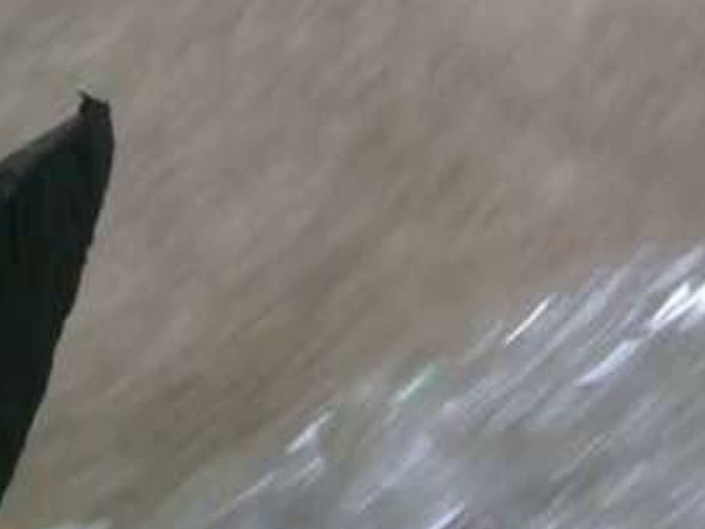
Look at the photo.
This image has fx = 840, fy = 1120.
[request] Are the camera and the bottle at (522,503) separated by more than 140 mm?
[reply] yep
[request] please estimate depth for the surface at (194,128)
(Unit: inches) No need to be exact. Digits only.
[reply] 12
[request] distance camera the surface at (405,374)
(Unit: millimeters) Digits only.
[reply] 252
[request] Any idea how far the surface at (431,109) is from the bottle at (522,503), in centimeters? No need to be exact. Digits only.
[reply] 12
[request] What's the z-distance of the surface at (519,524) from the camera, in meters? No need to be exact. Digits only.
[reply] 0.23
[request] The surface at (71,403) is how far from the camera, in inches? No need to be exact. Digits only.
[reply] 10
